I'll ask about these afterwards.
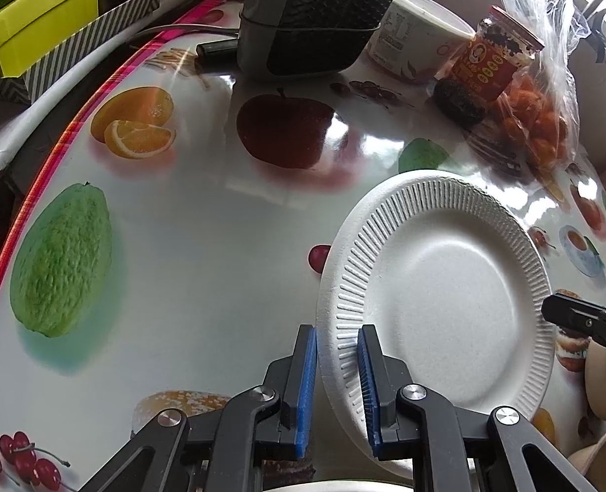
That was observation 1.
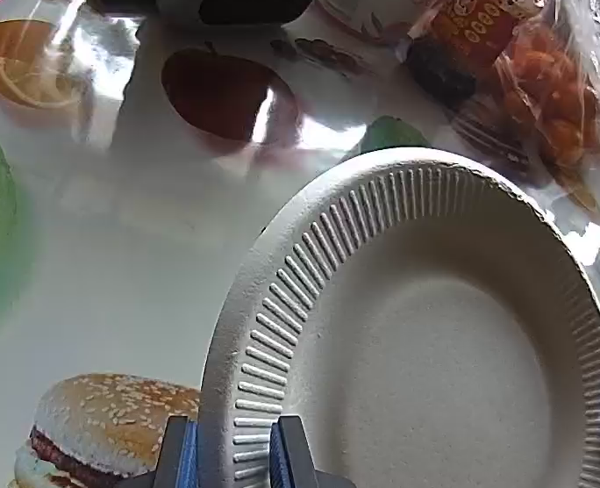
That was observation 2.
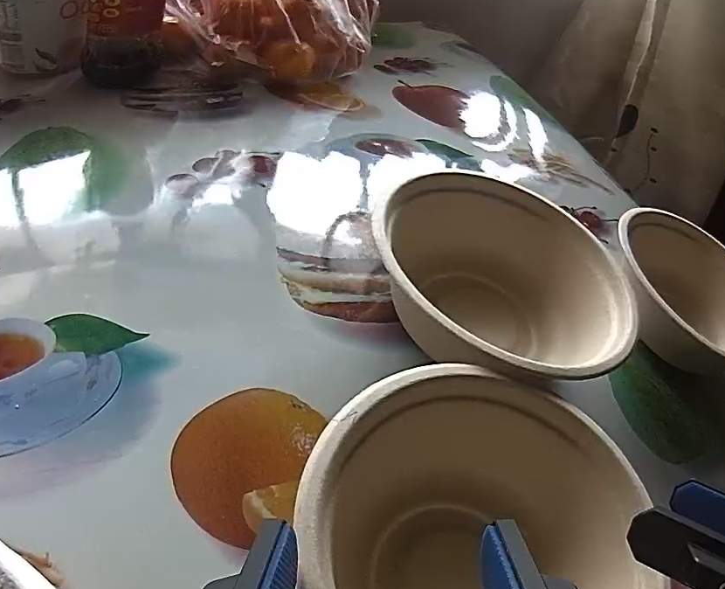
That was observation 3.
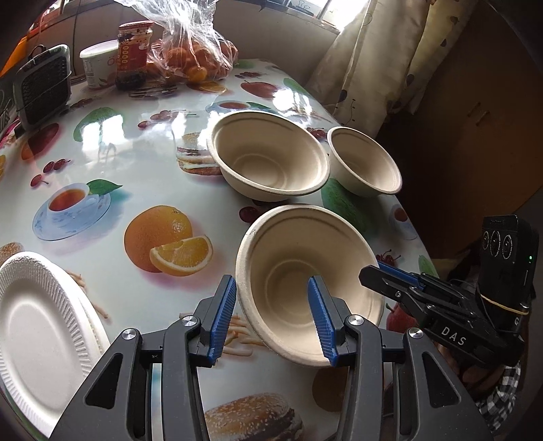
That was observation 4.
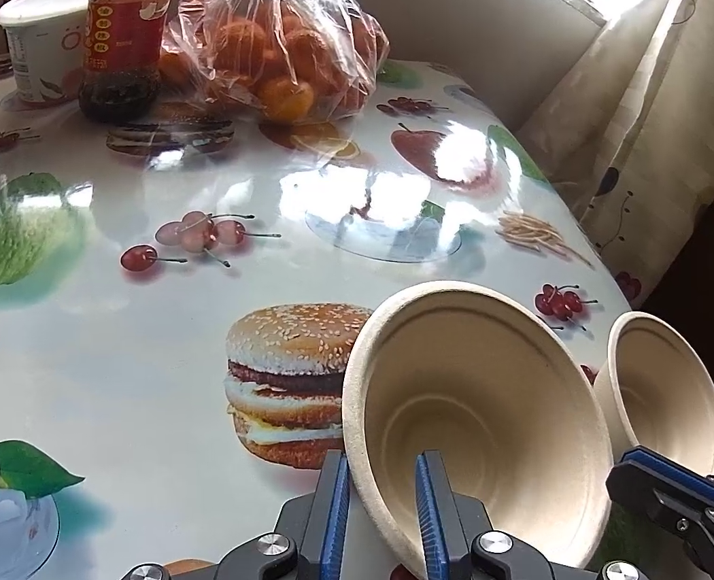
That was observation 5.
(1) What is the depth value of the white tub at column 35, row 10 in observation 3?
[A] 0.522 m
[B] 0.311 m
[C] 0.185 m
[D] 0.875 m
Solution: [B] 0.311 m
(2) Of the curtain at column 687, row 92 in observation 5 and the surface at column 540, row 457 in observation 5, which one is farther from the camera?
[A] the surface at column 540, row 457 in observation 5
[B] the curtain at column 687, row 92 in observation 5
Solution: [B] the curtain at column 687, row 92 in observation 5
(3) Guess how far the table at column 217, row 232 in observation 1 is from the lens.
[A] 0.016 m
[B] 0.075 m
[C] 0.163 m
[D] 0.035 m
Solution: [C] 0.163 m
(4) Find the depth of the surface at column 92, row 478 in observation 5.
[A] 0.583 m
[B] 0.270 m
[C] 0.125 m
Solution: [C] 0.125 m
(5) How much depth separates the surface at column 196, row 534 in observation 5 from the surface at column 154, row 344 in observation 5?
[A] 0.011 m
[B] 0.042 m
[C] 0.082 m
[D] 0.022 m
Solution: [B] 0.042 m
